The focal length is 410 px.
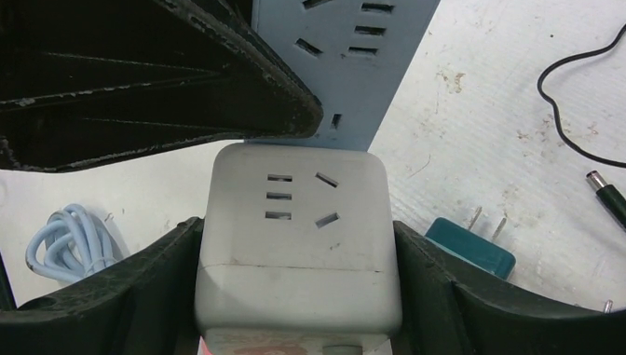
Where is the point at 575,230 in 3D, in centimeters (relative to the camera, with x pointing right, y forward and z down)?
(12.9, 20.1, 2.6)

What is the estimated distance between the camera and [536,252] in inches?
8.02

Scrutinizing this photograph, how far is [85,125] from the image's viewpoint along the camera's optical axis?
99mm

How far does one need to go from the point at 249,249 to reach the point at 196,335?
3.5 centimetres

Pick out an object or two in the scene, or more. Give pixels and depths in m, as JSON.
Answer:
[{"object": "white cube plug", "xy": [296, 234], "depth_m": 0.113}, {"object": "teal plug", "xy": [469, 244], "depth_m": 0.192}]

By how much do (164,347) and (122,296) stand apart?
0.026 m

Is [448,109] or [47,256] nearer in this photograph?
[448,109]

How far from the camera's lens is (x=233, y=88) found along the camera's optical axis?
0.101 metres

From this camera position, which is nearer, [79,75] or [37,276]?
[79,75]

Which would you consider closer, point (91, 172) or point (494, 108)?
point (494, 108)

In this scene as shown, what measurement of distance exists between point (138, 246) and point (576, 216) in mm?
286

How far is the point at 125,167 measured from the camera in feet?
1.144

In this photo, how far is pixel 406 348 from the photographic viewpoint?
0.361ft

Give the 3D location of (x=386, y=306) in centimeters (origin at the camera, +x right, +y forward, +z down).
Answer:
(1.9, 10.5, 3.3)

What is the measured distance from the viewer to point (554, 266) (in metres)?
0.198

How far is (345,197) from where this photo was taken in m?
0.122

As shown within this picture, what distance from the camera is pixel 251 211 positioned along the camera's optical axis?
116mm

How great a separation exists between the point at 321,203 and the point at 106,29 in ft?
0.231
